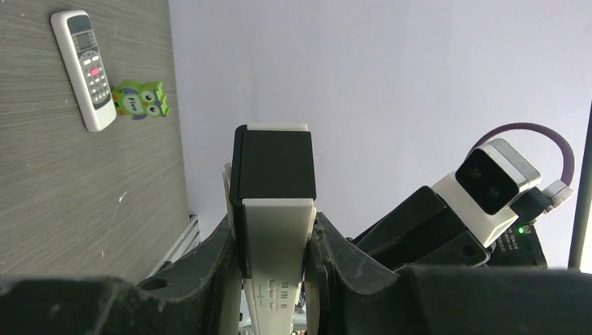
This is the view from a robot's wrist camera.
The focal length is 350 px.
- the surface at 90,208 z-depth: 0.418 meters
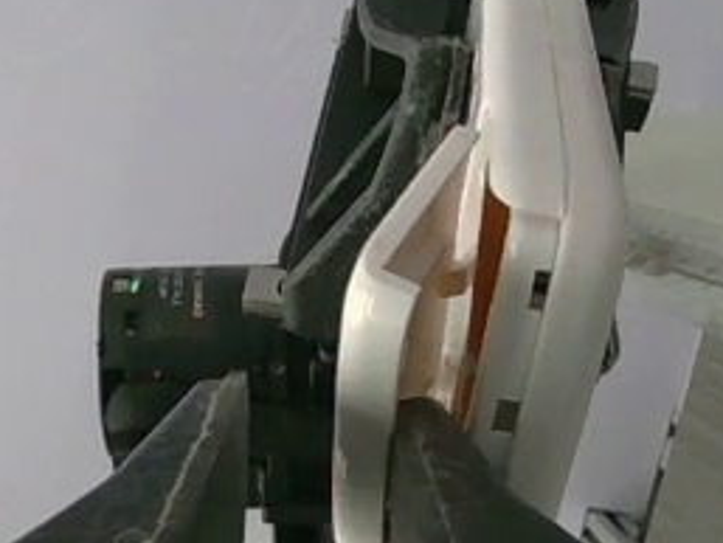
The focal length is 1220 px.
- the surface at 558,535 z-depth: 0.097 meters
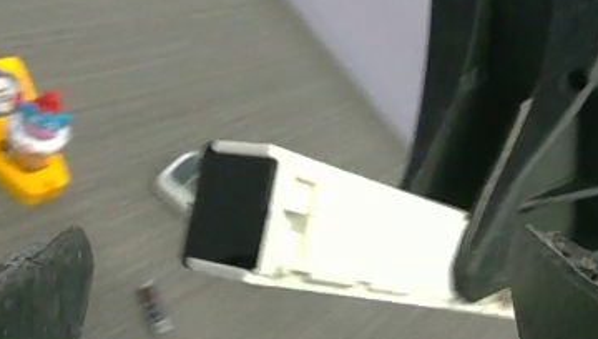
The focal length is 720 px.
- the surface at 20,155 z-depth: 0.521 meters
